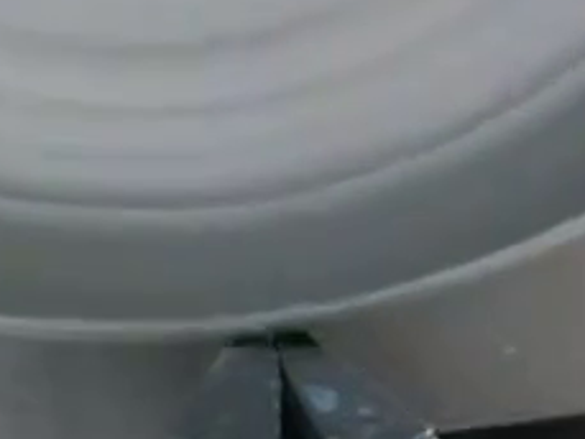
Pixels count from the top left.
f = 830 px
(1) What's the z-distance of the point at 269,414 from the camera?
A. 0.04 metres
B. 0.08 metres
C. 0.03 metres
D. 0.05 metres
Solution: B
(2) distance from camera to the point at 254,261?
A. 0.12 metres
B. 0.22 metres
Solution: A
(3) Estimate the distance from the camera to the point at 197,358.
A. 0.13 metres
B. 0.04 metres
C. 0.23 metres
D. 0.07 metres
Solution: A
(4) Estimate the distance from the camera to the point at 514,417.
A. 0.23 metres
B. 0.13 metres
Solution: B
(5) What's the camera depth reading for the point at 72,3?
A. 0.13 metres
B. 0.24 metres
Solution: A
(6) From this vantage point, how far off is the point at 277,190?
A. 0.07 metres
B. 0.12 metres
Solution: B
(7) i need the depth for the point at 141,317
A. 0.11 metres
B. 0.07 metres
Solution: A
